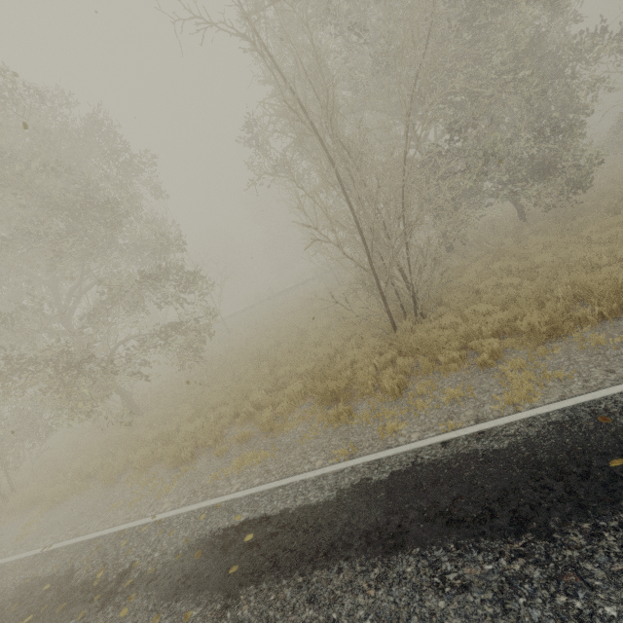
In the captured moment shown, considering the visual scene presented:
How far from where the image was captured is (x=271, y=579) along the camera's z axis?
4188 mm

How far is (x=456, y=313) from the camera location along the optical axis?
31.9ft

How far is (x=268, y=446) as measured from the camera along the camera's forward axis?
7812 mm

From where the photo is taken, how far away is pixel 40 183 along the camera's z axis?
372 inches

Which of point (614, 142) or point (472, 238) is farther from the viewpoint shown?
point (614, 142)

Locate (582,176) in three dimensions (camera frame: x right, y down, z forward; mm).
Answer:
(11028, -5485, 12672)

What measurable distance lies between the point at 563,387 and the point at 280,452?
5.76 meters

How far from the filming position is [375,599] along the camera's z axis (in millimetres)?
3416

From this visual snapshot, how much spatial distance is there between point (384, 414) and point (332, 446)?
1319 millimetres

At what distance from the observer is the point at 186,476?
8.23 meters

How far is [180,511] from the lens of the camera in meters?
6.65

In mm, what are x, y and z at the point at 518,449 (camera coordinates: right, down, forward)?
(2923, 1947, 4402)

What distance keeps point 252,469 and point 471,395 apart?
5.03 metres

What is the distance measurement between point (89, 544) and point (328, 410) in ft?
20.2

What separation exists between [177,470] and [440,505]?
7406 mm

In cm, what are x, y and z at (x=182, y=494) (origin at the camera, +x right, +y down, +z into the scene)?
(-309, 440, 747)

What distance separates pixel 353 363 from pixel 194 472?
553cm

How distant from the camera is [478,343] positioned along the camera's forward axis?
23.1 ft

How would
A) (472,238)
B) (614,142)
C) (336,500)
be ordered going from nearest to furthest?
1. (336,500)
2. (472,238)
3. (614,142)

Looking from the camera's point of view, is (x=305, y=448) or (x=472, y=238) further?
(x=472, y=238)

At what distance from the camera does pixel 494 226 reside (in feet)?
58.4

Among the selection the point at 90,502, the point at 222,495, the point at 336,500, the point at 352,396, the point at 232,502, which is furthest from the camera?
the point at 90,502

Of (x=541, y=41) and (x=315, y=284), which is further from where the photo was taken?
(x=315, y=284)
